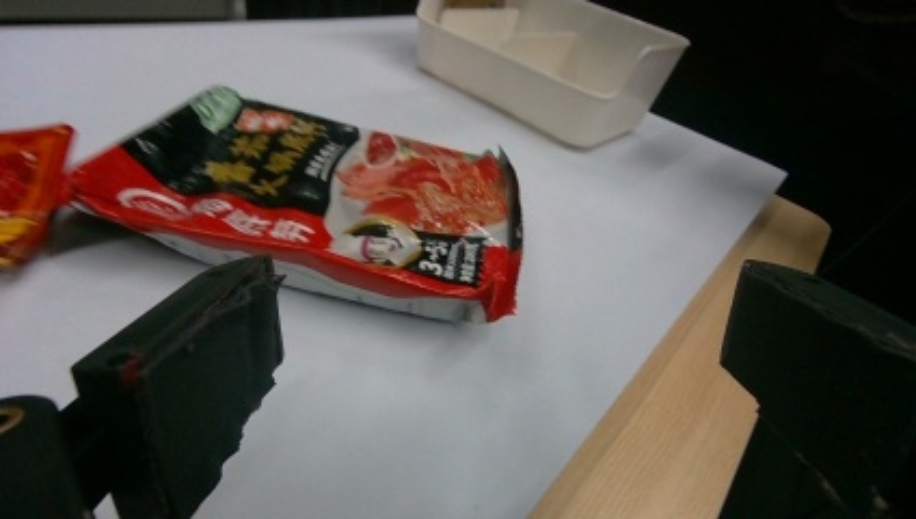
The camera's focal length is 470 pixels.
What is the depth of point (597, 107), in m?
0.375
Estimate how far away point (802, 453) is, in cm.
7.2
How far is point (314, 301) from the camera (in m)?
0.213
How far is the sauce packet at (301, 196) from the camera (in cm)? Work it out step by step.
Actual span ~ 19.4 cm
Endpoints: (107, 151), (521, 248)
Span in the image = sqrt((521 - 107)**2 + (248 - 151)**2) = 425 px
Depth = focal length * actual span / span in the image = 470 * 19.4 / 425 = 21.5 cm
